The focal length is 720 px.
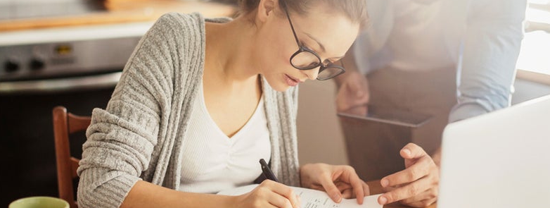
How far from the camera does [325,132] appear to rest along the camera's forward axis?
227cm

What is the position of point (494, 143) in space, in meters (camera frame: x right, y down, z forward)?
(0.27, 0.05, 0.88)

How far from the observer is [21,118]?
2457 millimetres

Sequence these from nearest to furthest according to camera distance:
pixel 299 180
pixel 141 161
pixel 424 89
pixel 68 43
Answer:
pixel 141 161
pixel 299 180
pixel 424 89
pixel 68 43

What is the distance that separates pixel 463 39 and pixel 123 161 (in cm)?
100

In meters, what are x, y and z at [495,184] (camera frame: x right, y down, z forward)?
(0.27, 0.10, 0.90)

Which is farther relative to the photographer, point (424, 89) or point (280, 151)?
point (424, 89)

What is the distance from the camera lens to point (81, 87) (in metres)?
2.49

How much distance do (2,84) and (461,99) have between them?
147 cm

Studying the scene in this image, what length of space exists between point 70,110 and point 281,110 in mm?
1235

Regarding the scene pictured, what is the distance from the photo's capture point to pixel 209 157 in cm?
141

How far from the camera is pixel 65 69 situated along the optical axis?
249 cm

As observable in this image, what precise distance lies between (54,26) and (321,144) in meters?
0.99

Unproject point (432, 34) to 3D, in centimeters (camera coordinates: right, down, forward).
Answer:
(42, -18, 193)

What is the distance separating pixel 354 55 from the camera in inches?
80.5

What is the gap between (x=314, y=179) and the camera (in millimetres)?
1422

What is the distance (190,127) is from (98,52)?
1.25 meters

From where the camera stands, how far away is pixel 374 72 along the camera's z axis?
2059 mm

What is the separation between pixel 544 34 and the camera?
88.4 inches

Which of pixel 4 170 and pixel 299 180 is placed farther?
pixel 4 170

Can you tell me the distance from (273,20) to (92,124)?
0.36 m

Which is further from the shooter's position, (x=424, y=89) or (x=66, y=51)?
(x=66, y=51)

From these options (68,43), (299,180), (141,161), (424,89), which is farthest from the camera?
(68,43)
